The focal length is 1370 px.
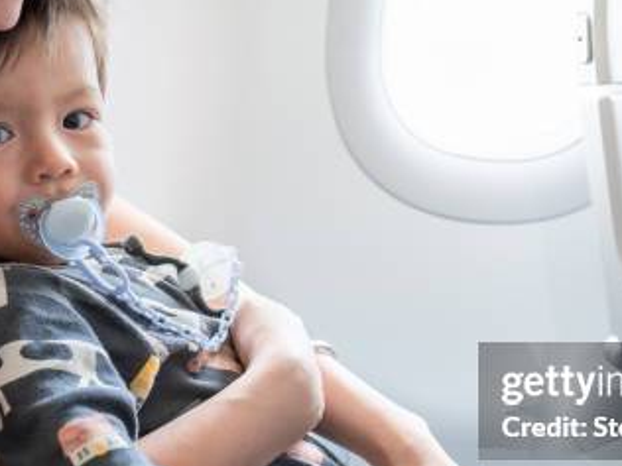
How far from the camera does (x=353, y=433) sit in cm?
123

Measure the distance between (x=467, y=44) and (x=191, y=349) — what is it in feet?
3.70

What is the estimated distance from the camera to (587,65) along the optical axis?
159 cm

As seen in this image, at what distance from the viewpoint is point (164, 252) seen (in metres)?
1.29

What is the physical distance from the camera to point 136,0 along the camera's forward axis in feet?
6.70

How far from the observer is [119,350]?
1.09 metres

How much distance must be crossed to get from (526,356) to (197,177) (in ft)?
1.98

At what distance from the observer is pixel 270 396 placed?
3.48ft

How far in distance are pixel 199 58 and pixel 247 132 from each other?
0.13 m

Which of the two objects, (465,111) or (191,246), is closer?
(191,246)

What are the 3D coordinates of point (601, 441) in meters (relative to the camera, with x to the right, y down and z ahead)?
(0.46, 0.33, 2.16)

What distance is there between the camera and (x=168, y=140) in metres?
2.08

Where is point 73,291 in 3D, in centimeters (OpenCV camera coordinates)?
(-18, 5, 107)

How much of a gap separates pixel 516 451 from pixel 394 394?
0.73ft

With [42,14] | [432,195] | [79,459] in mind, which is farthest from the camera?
[432,195]

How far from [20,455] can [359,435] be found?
1.24ft

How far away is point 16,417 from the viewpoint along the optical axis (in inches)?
37.0

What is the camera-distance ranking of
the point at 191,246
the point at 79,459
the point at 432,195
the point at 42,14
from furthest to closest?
the point at 432,195 → the point at 191,246 → the point at 42,14 → the point at 79,459

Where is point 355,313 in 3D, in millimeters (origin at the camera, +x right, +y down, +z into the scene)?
(70, 127, 2151)

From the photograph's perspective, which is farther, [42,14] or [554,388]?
[554,388]

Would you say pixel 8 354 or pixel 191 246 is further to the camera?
pixel 191 246

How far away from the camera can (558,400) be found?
7.36 feet

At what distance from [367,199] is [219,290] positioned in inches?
34.8
